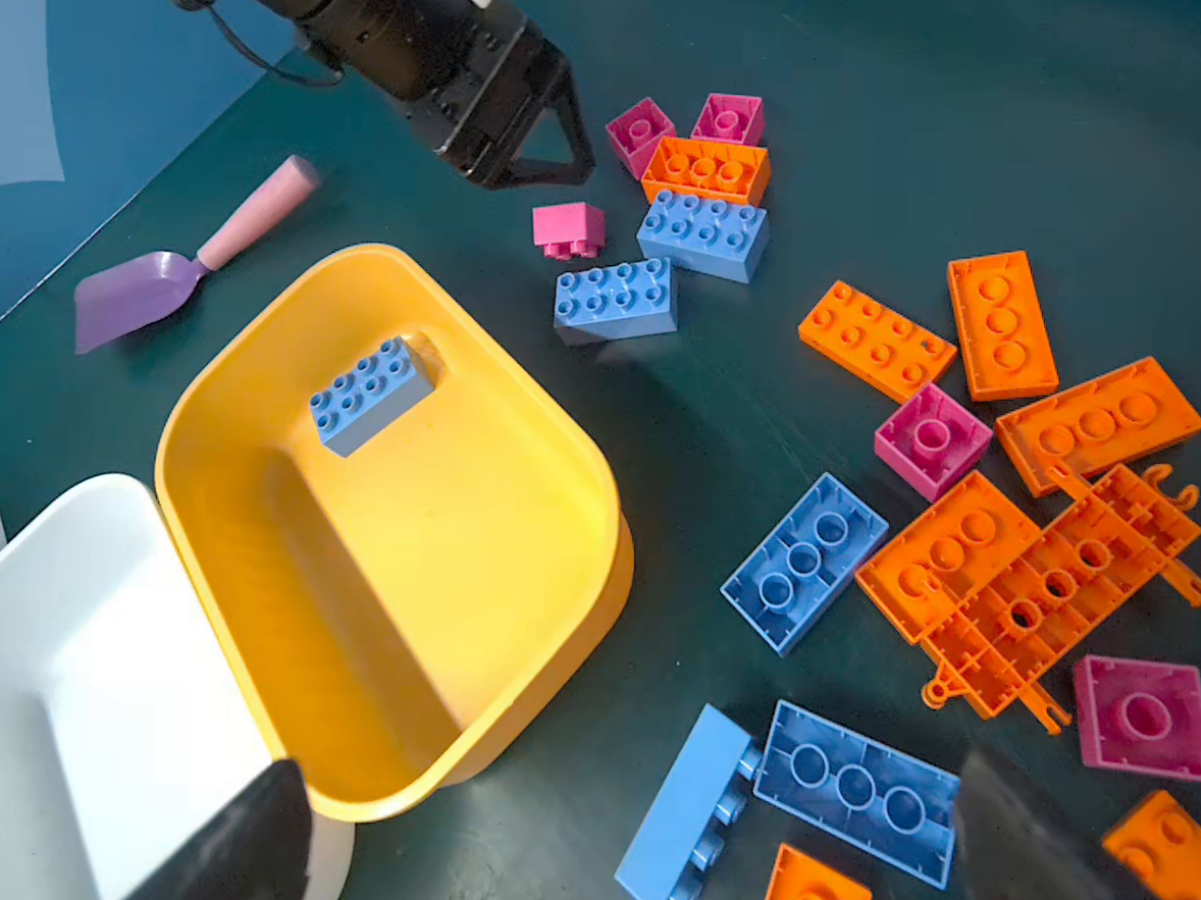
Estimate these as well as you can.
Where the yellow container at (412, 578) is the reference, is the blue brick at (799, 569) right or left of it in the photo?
Right

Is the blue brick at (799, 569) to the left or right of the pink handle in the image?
Right

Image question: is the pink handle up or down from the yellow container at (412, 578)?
Up

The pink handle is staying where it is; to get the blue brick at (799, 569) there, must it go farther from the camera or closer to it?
Farther

